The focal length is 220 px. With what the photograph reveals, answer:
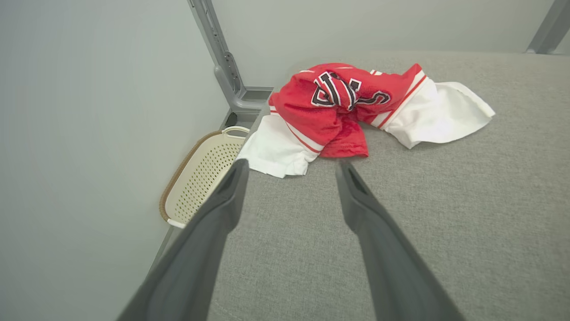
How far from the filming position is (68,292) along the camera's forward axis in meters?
0.347

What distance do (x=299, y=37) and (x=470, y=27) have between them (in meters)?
0.495

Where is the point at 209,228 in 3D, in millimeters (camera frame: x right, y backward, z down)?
(-24, -69, 24)

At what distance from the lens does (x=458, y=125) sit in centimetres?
25.5

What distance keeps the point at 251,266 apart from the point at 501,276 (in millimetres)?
225

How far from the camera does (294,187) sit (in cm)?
26.3

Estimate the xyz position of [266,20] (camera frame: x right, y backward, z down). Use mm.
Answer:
(-57, -725, -446)

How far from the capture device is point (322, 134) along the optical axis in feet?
0.844

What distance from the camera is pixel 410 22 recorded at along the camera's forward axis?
2.004 ft

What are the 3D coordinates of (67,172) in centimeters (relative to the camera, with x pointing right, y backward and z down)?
(-36.4, -35.1, 3.3)

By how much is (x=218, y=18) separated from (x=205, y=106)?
328 mm

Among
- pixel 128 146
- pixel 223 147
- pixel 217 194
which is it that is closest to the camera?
pixel 217 194

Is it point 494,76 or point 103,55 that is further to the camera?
point 103,55

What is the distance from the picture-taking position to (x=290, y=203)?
25.2 centimetres

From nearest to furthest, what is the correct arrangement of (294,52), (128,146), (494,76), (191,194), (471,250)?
1. (471,250)
2. (494,76)
3. (128,146)
4. (191,194)
5. (294,52)

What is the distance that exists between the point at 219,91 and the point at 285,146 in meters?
0.601

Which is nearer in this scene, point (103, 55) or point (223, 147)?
point (103, 55)

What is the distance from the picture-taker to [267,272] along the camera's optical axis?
217 mm

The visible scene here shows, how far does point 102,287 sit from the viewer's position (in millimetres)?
404

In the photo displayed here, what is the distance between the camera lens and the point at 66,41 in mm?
339

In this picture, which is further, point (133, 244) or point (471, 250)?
point (133, 244)

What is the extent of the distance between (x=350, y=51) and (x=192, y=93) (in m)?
0.528

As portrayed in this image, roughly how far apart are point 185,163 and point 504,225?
2.092ft
